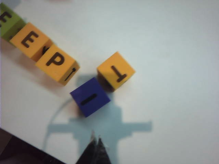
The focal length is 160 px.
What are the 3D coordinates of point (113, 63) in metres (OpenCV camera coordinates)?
(0.004, -0.032, 0.277)

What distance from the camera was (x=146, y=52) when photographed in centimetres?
33.7

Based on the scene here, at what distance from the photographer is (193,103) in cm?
32.2

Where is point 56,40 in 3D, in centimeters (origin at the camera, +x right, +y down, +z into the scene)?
(-11.7, -8.7, 33.2)

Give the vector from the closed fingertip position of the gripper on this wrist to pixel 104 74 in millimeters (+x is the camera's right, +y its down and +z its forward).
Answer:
(-3, -50, 177)

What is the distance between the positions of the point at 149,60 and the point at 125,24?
0.313 ft

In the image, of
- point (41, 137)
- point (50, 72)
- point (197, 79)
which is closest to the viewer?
point (50, 72)

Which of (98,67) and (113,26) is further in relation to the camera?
(113,26)

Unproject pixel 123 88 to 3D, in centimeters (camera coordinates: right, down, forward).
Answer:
(2.4, 1.4, 32.0)

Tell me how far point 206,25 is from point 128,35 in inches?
7.22

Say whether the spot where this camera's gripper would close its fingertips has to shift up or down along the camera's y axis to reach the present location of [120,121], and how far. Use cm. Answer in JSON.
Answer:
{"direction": "down", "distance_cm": 4.2}

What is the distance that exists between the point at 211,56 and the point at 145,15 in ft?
0.560

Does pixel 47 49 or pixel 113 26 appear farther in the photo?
pixel 113 26

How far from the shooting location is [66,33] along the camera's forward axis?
13.23 inches

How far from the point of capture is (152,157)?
0.299 m

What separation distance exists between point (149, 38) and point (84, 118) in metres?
0.219

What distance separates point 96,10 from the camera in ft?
1.147

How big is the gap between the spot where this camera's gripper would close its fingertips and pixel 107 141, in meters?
0.219

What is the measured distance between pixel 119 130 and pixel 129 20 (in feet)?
0.781

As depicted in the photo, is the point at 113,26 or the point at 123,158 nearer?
the point at 123,158

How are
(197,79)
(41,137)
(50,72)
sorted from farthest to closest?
(197,79)
(41,137)
(50,72)

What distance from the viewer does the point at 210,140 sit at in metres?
0.310

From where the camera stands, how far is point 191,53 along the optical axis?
0.342m

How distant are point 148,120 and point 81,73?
0.165 metres

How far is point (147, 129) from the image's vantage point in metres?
0.308

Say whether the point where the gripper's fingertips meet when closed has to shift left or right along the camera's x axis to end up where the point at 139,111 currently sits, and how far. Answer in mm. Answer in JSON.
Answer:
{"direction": "right", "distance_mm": 67}

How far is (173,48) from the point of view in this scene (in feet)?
1.121
